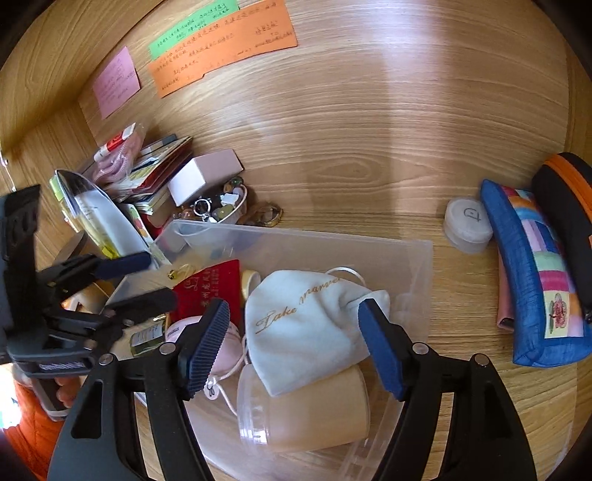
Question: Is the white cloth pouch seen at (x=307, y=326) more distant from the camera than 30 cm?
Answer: No.

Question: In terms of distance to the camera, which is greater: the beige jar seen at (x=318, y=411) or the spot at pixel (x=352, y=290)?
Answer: The spot at pixel (x=352, y=290).

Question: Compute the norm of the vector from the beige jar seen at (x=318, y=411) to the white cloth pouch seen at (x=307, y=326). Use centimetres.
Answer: Approx. 4.9 cm.

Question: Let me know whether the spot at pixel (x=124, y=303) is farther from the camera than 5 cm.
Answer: Yes.

